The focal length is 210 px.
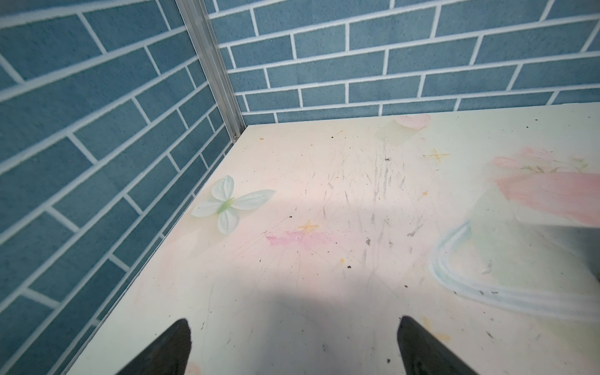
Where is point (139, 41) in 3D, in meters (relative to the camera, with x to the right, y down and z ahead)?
(-0.212, -0.214, 0.294)

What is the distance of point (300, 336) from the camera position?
170 millimetres

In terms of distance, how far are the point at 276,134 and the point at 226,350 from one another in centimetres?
33.3

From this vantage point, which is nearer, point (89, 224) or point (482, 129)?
point (89, 224)

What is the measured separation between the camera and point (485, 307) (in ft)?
0.52

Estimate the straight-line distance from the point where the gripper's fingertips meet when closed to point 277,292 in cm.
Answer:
10.9

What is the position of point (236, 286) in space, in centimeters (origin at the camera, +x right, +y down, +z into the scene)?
(-5.5, 7.6, 21.1)

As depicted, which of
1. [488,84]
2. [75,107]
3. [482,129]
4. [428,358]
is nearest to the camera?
[428,358]

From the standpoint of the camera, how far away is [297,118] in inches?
18.42

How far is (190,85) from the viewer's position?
38.5 cm

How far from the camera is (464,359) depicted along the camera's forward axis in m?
0.14

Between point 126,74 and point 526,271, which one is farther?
point 126,74

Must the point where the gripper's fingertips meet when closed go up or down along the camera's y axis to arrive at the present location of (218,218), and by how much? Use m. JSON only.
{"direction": "up", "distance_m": 0.033}

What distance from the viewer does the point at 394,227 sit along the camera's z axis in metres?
0.22

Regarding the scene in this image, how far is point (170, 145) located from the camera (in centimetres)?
34.9

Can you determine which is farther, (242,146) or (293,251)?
(242,146)

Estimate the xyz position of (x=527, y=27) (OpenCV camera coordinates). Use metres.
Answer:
(0.323, -0.228, 0.291)

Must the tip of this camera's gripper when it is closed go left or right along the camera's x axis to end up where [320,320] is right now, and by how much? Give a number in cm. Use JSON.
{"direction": "right", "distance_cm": 2.5}

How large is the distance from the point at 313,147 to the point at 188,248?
0.771ft

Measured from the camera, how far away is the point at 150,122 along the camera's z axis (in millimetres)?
314

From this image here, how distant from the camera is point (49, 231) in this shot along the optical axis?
21.5 cm

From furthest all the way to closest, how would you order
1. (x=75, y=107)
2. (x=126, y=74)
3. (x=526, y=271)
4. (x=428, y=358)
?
(x=126, y=74), (x=75, y=107), (x=526, y=271), (x=428, y=358)

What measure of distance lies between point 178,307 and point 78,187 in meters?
0.17

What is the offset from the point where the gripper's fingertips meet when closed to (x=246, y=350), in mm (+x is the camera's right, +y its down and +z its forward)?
(-36, 59, 77)

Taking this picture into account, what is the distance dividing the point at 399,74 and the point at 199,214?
39.5 cm

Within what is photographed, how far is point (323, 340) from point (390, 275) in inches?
3.08

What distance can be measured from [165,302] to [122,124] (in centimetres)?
22.4
